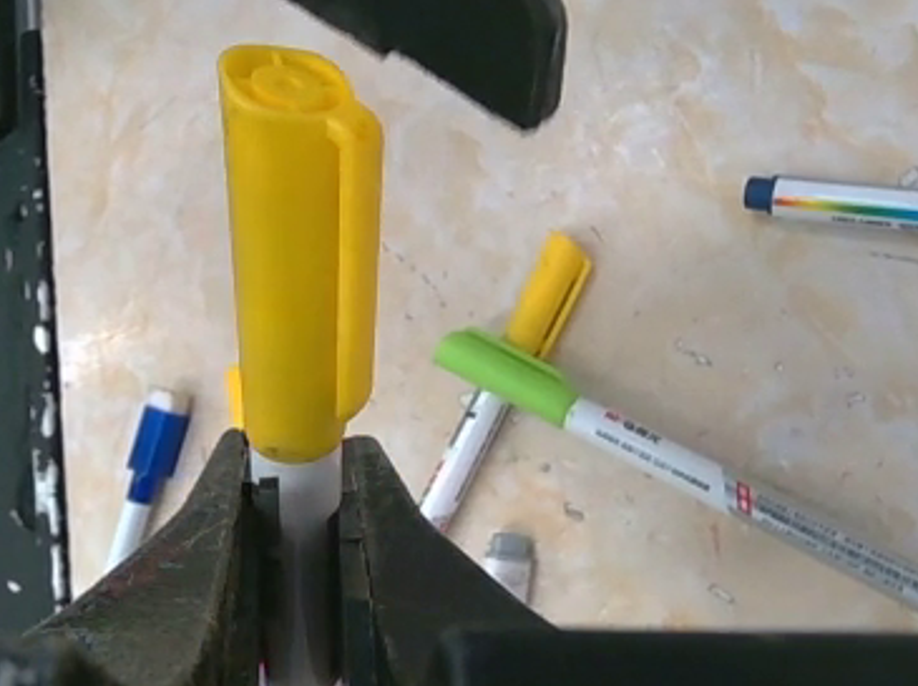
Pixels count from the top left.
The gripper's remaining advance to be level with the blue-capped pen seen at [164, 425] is 11 cm.
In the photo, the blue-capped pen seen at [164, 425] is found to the left of the gripper.
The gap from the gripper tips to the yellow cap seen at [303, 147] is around 8 cm.
